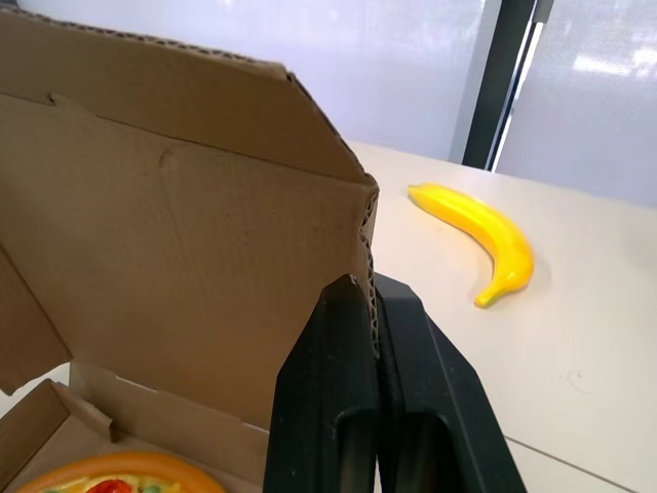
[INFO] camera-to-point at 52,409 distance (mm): 243
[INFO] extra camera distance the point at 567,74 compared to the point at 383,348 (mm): 575
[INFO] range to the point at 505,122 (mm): 705
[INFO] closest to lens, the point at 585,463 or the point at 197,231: point at 197,231
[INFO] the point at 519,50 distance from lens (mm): 625
